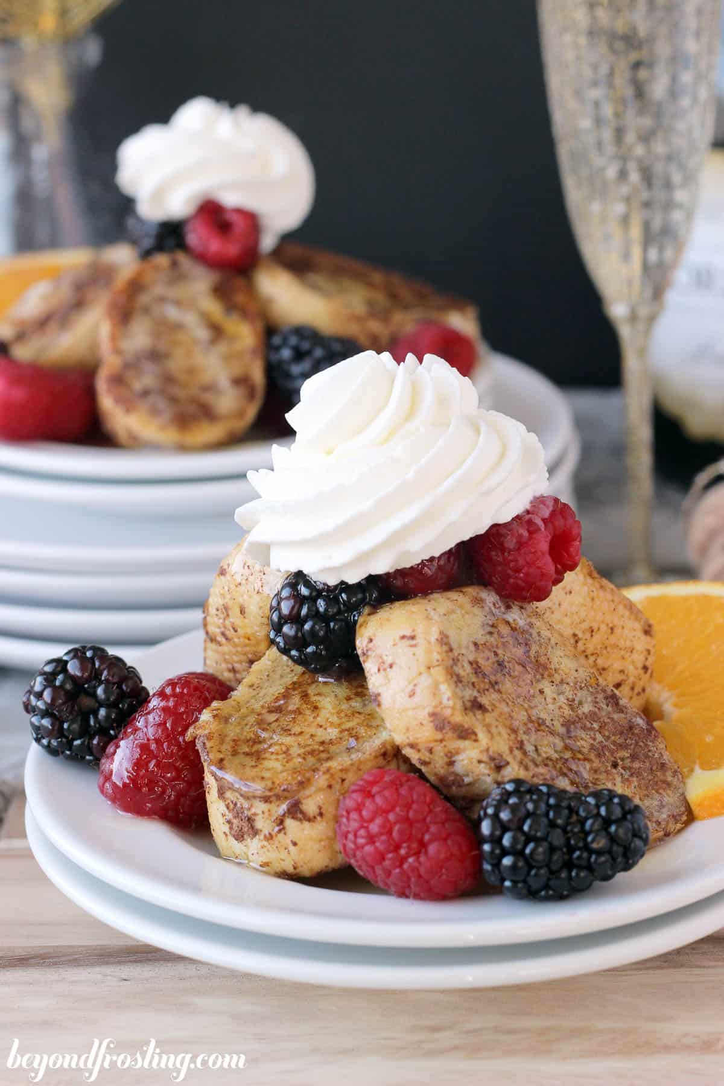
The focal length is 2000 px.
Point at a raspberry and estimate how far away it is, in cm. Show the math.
Location: (161, 754)
Opposite edges: (140, 817), (193, 671)
Size in the image = sqrt((193 - 140)**2 + (817 - 671)**2) = 155 px
True size ~ 2.8 cm
Depth = focal length * true size / size in the image = 2000 * 2.8 / 155 = 36.1 cm
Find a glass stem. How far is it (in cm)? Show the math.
Location: (638, 439)
Opposite edges: (634, 313), (642, 582)
Size in the image = sqrt((642 - 634)**2 + (582 - 313)**2) = 269 px
True size ~ 7.7 cm
Depth = focal length * true size / size in the image = 2000 * 7.7 / 269 = 57.2 cm
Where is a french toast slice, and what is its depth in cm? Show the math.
Location: (507, 704)
Opposite edges: (357, 629), (686, 805)
Size in the image = sqrt((686 - 357)**2 + (805 - 629)**2) = 373 px
True size ~ 6.5 cm
Depth = focal length * true size / size in the image = 2000 * 6.5 / 373 = 34.9 cm
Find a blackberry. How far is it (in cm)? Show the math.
Location: (558, 840)
Opposite edges: (480, 841), (647, 833)
Size in the image = sqrt((647 - 480)**2 + (841 - 833)**2) = 167 px
True size ~ 2.7 cm
Depth = focal length * true size / size in the image = 2000 * 2.7 / 167 = 32.3 cm
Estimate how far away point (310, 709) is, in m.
0.363
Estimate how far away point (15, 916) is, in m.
0.373
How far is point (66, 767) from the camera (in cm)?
37.8
